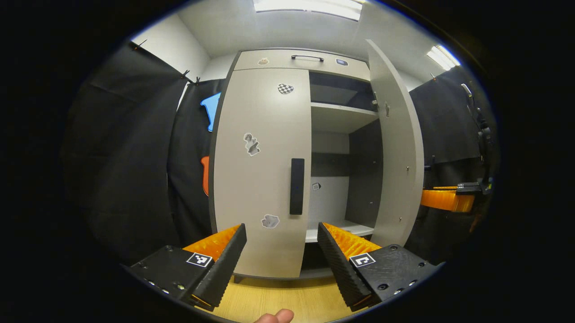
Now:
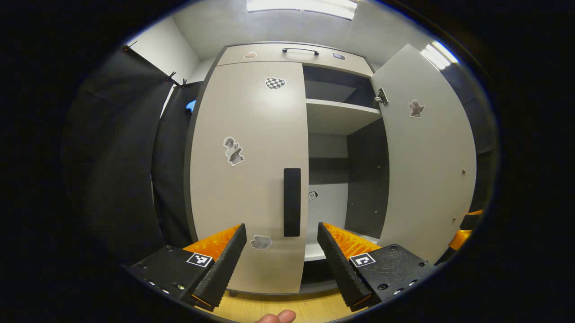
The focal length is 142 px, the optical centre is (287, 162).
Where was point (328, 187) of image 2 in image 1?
[330, 179]
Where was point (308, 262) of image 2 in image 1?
[309, 244]
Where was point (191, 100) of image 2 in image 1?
[205, 97]
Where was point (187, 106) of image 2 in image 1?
[202, 102]
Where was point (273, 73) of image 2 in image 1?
[283, 80]
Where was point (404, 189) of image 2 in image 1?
[395, 182]
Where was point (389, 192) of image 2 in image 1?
[382, 185]
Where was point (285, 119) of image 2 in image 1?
[294, 120]
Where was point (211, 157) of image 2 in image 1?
[233, 149]
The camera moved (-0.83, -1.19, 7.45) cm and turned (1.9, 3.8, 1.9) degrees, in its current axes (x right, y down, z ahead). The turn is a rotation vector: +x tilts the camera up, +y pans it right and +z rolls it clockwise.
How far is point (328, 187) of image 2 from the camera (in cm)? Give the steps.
Match in image 1: (330, 179)
Lens distortion: small
Without the rotation = (330, 179) rotated by (-1.9, -3.8, -1.9) degrees = (321, 182)
Disparity in x = 321 - 328 = -7 px, too small to triangulate
Depth by eye ~ 57.7 cm
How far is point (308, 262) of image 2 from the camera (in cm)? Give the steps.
Match in image 1: (309, 244)
Lens distortion: too large to triangulate
Depth by eye ~ 29.6 cm
